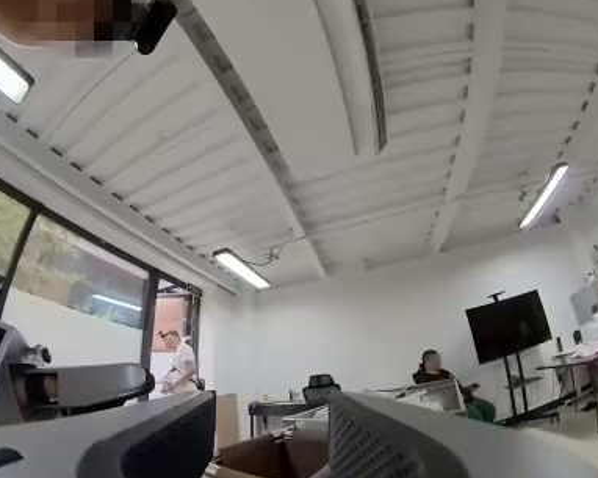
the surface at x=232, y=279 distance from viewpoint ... 3.88 meters.
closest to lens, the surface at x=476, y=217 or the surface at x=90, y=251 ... The surface at x=90, y=251.
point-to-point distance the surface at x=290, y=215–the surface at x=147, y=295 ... 2.08 meters.
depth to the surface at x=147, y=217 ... 2.39 meters.
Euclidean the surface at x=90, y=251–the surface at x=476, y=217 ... 5.01 meters.
